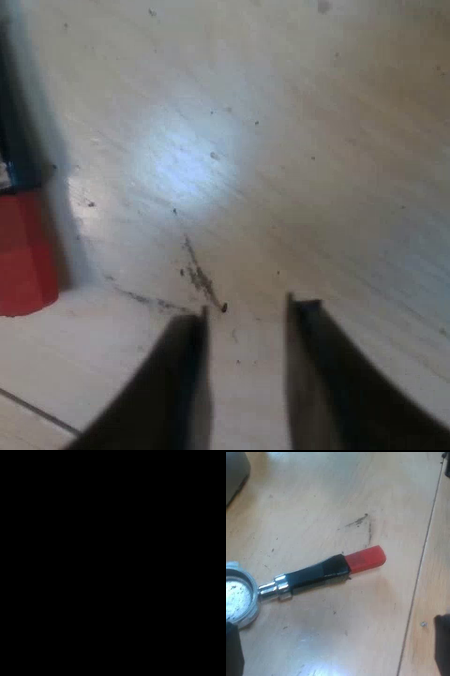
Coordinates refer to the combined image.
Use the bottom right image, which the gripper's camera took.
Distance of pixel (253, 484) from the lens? Around 0.394 m
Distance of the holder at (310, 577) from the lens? Around 0.313 m
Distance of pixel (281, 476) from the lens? Around 0.409 m
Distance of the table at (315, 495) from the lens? Around 0.402 m
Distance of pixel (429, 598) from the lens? Around 0.352 m
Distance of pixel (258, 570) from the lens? Around 0.334 m
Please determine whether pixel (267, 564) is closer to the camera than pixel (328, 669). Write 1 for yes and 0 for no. 0
